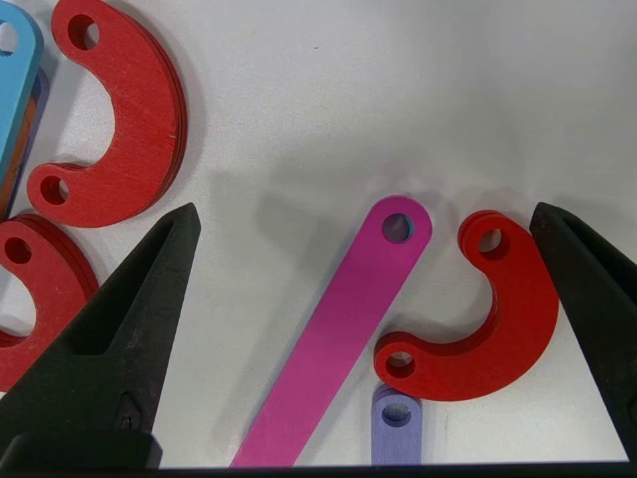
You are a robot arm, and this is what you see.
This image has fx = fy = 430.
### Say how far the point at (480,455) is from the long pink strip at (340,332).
The real-world distance between the point at (480,455) and the long pink strip at (340,332) is approximately 3.0 in.

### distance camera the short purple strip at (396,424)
In this image, the depth of the short purple strip at (396,424) is roughly 6.0 in.

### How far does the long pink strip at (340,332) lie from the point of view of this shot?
The camera is separated from the long pink strip at (340,332) by 5.5 in.

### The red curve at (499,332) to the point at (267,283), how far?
The distance of the red curve at (499,332) from the point at (267,283) is about 3.1 in.

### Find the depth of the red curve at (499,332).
Relative to the camera, the red curve at (499,332) sits at a depth of 5.4 in.

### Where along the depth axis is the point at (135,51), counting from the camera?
The depth of the point at (135,51) is 5.0 in.

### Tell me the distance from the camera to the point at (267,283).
The depth of the point at (267,283) is 5.9 in.

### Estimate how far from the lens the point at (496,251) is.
Seen from the camera, the point at (496,251) lies at a depth of 5.3 in.

